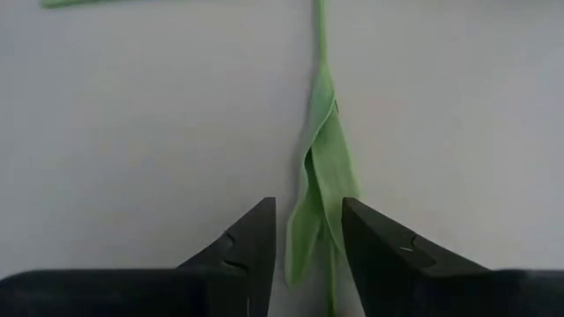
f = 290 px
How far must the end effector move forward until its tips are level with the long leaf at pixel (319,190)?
Close to 1.7 cm.

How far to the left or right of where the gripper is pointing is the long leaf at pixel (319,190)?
For the long leaf at pixel (319,190): 0.5 cm to the right.

